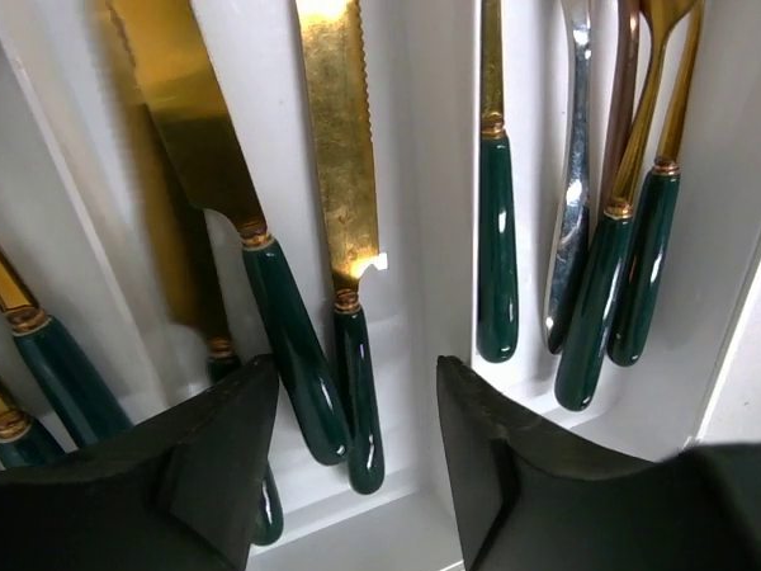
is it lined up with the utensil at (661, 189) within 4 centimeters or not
nope
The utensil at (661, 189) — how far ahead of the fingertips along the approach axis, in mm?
52
